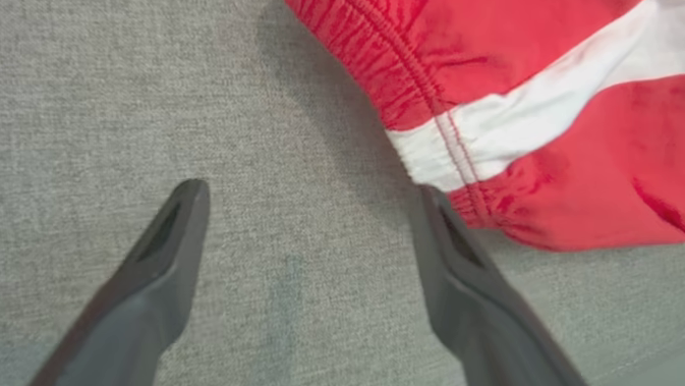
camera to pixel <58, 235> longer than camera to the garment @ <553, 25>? No.
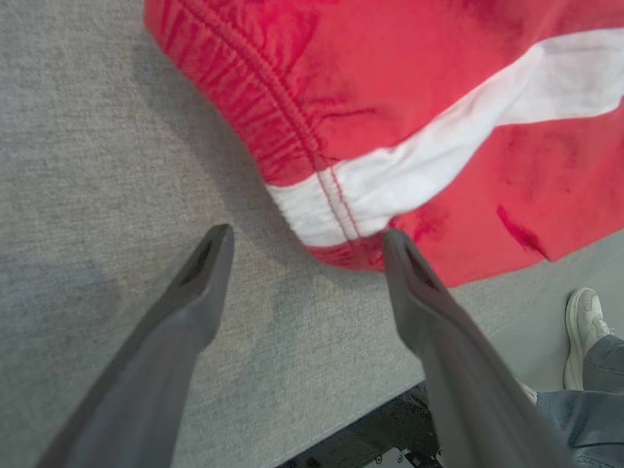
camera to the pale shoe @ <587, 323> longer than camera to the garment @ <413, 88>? Yes.
